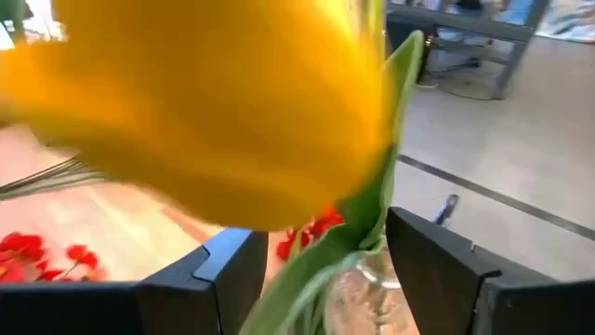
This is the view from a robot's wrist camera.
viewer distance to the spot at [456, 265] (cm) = 7
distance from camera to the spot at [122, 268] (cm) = 33
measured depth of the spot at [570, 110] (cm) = 255
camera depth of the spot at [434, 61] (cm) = 296
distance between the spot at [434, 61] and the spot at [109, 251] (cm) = 323
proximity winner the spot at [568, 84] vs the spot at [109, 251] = spot at [109, 251]
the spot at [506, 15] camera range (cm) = 265
